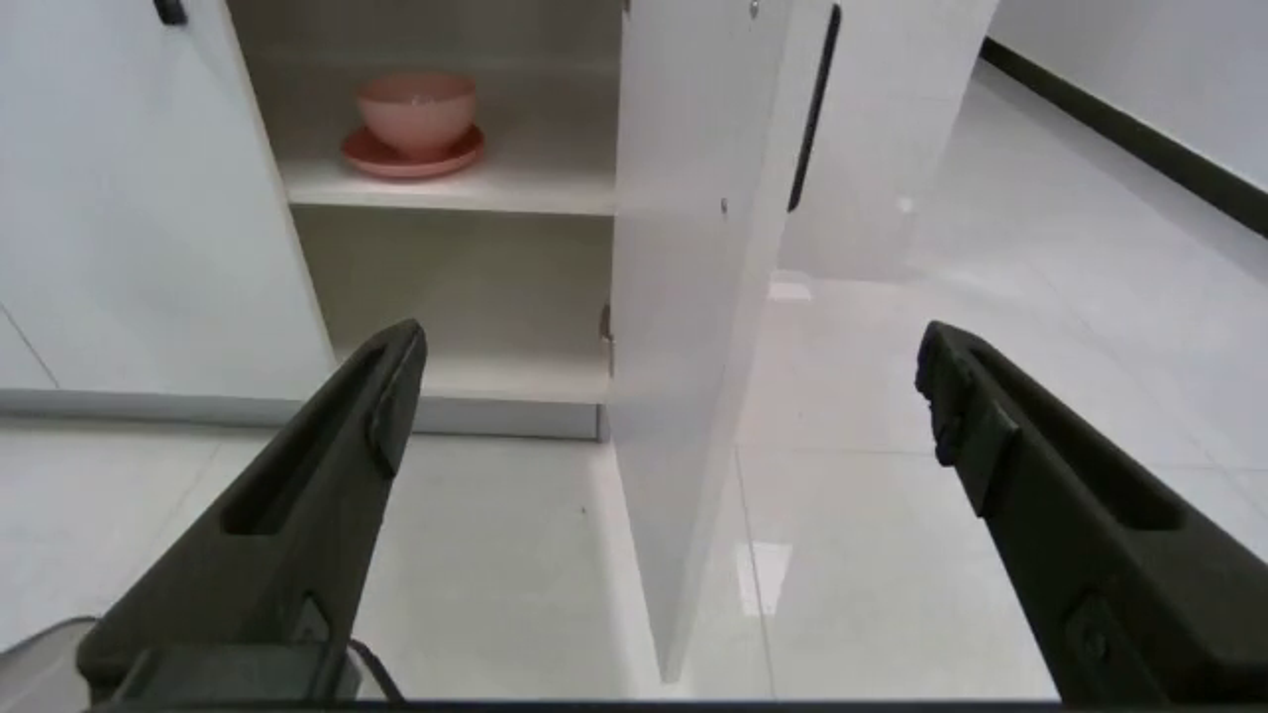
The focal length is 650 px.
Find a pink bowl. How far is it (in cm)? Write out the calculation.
Pixel: (428, 105)
Opposite edges: (363, 115), (472, 115)
Apparent size = 472 - 363 = 109 px
Actual size ≈ 11.9 cm
Distance = focal length · actual size / apparent size = 650 · 11.9 / 109 = 71.0 cm
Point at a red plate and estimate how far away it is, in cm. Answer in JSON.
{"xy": [367, 151], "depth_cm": 74.7}
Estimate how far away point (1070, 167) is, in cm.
180.7
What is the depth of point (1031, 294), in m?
1.342
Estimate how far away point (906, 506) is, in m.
0.916
